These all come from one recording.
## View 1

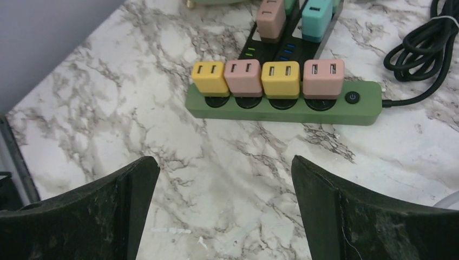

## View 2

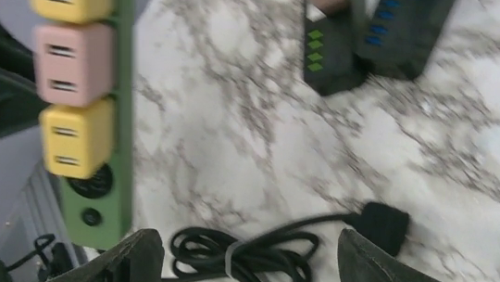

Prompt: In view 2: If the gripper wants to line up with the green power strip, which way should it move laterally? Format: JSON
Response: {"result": "left"}

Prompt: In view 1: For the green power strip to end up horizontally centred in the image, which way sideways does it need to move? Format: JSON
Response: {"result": "left"}

